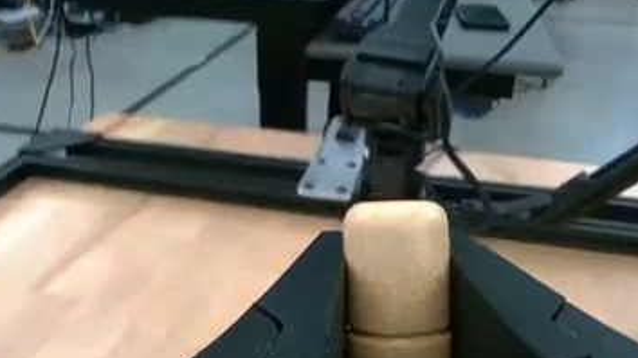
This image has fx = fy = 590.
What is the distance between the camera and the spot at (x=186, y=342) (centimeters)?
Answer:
39.6
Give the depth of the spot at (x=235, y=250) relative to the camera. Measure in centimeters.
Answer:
49.3
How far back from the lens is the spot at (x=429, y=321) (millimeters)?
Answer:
87
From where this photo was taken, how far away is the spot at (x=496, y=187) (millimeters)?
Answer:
562
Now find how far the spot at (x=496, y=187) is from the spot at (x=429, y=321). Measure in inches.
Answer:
19.7
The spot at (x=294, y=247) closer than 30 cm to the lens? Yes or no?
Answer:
no
